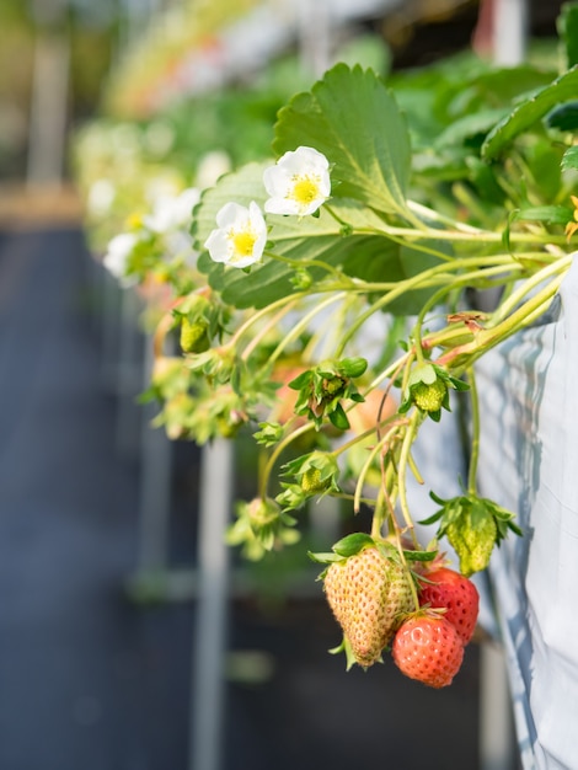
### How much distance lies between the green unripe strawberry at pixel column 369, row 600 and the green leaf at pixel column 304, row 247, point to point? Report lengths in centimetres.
14.4

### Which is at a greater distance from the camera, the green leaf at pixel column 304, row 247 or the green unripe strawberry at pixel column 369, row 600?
green leaf

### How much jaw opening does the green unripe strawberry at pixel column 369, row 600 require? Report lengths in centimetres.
2.7

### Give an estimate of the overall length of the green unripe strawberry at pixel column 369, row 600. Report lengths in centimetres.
3.8

